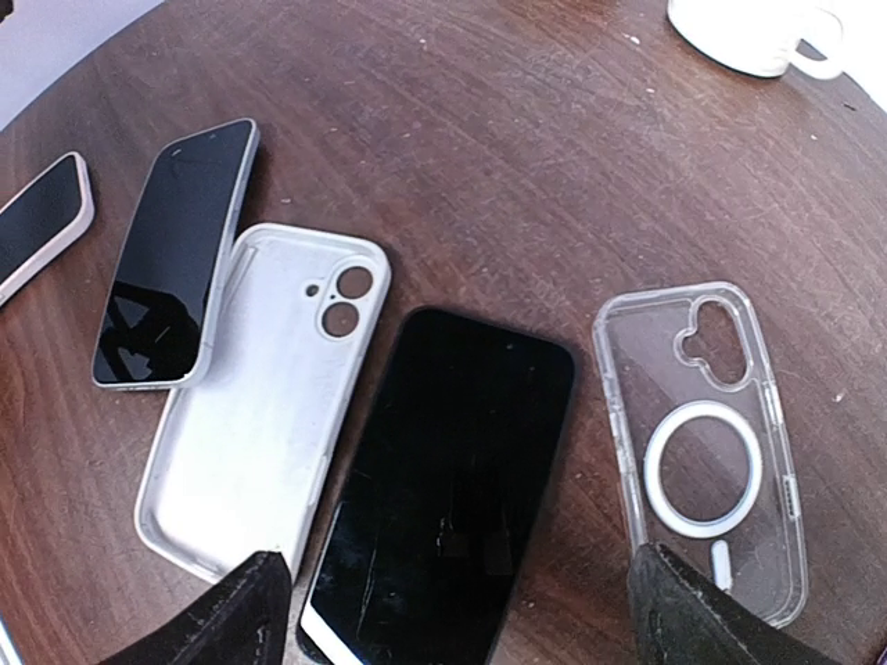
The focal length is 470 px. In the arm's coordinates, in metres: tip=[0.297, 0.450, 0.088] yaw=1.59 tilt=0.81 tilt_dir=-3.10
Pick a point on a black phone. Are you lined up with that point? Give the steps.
Black phone: at (448, 478)
Where the gripper would land if lowered straight down: (462, 557)
Gap right in the image: about -0.005 m
Gap up in the image: about 0.028 m
Image right, in the arm's axes = (cos(yaw), sin(yaw)) = (cos(1.59), sin(1.59)) = (-0.019, 1.000)
Image up, in the arm's axes = (-sin(yaw), cos(yaw)) = (-1.000, -0.019)
Move = gap right * image right + gap up * image up = -0.005 * (-0.019, 1.000) + 0.028 * (-1.000, -0.019) = (-0.028, -0.006) m
Target = tip + move = (0.297, 0.450) + (-0.028, -0.006) = (0.269, 0.444) m
Length of the move = sqrt((-0.028)^2 + (-0.006)^2) = 0.029 m
Lined up (within 0.02 m)? 0.029 >= 0.02, so no
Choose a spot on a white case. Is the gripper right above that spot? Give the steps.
White case: at (244, 442)
Where the gripper would land if lowered straight down: (462, 557)
Gap right in the image: about -0.086 m
Gap up in the image: about 0.041 m
Image right, in the arm's axes = (cos(yaw), sin(yaw)) = (cos(1.59), sin(1.59)) = (-0.019, 1.000)
Image up, in the arm's axes = (-sin(yaw), cos(yaw)) = (-1.000, -0.019)
Move = gap right * image right + gap up * image up = -0.086 * (-0.019, 1.000) + 0.041 * (-1.000, -0.019) = (-0.039, -0.087) m
Target = tip + move = (0.297, 0.450) + (-0.039, -0.087) = (0.258, 0.363) m
Length of the move = sqrt((-0.039)^2 + (-0.087)^2) = 0.095 m
Lined up (within 0.02 m)? 0.095 >= 0.02, so no
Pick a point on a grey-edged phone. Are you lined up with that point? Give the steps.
Grey-edged phone: at (50, 214)
Where the gripper would land if lowered straight down: (462, 557)
Gap right in the image: about -0.249 m
Gap up in the image: about 0.165 m
Image right, in the arm's axes = (cos(yaw), sin(yaw)) = (cos(1.59), sin(1.59)) = (-0.019, 1.000)
Image up, in the arm's axes = (-sin(yaw), cos(yaw)) = (-1.000, -0.019)
Move = gap right * image right + gap up * image up = -0.249 * (-0.019, 1.000) + 0.165 * (-1.000, -0.019) = (-0.160, -0.252) m
Target = tip + move = (0.297, 0.450) + (-0.160, -0.252) = (0.137, 0.198) m
Length of the move = sqrt((-0.160)^2 + (-0.252)^2) = 0.299 m
Lined up (within 0.02 m)? 0.299 >= 0.02, so no
